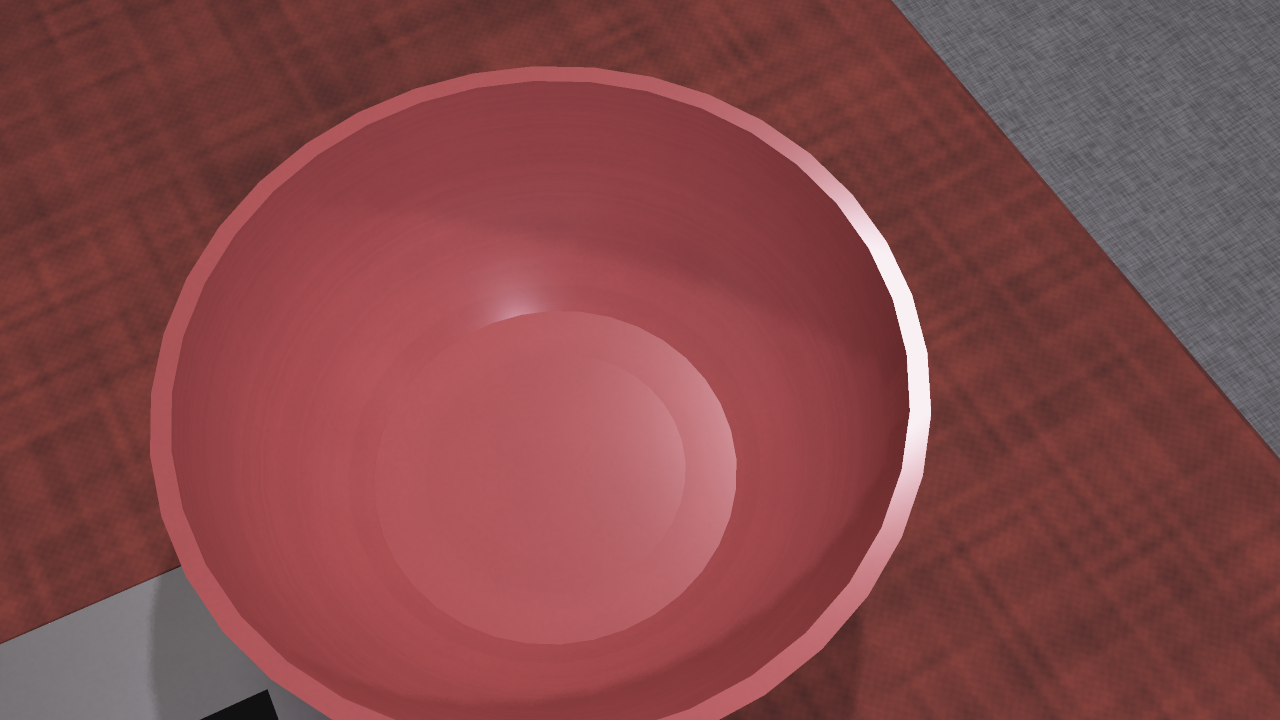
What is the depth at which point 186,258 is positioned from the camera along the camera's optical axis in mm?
272

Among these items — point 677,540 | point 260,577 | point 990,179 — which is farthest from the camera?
point 990,179

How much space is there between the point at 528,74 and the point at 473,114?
0.01 metres

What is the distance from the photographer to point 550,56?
29.3cm

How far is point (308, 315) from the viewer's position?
0.792 ft

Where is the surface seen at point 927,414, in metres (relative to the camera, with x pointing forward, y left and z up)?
(0.210, -0.041, -0.008)

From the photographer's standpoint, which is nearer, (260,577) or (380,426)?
(260,577)

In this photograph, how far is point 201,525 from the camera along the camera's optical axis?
8.20 inches

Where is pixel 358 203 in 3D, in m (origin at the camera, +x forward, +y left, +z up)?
(0.242, 0.046, 0.026)

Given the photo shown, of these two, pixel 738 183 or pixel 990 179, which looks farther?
pixel 990 179

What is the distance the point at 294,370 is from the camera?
24.0cm

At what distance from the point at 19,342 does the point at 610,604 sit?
0.388 ft

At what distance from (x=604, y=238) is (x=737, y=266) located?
24mm

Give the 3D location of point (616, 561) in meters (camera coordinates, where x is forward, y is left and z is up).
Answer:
(0.236, 0.004, -0.032)

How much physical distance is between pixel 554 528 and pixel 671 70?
0.331 ft

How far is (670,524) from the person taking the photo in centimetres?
23.9

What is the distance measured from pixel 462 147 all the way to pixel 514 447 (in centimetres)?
5.1

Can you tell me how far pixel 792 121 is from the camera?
285 millimetres

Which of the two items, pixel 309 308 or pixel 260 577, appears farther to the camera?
pixel 309 308

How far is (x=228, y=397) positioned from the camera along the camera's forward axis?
0.745ft

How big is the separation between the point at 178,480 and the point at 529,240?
3.00 inches

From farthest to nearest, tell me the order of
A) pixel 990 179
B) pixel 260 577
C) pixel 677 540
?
pixel 990 179
pixel 677 540
pixel 260 577

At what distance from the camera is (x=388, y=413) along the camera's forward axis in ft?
0.82
